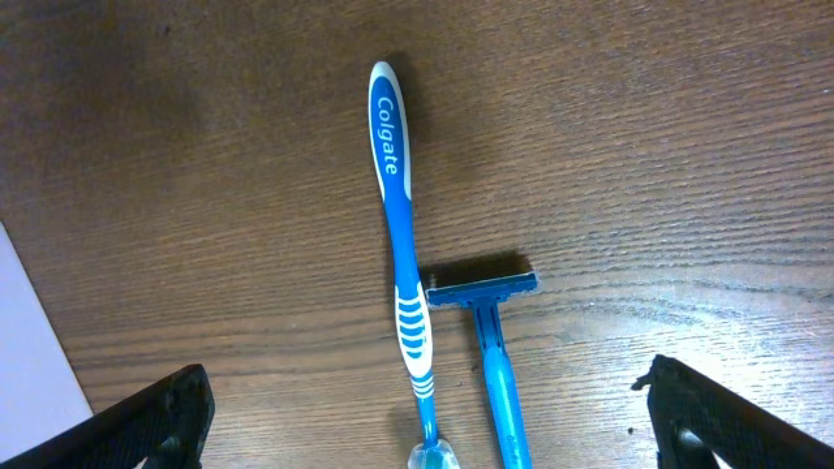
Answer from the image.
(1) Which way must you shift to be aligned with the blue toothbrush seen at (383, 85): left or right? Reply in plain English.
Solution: It's left for the blue toothbrush seen at (383, 85).
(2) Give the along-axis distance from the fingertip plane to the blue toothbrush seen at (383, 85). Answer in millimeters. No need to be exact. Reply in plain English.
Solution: About 81 millimetres along the axis.
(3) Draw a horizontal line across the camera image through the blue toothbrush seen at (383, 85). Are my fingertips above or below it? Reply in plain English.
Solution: In the camera image, the fingertips are below the blue toothbrush seen at (383, 85).
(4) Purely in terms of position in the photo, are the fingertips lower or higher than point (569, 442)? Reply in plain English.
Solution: The fingertips are higher in the photo.
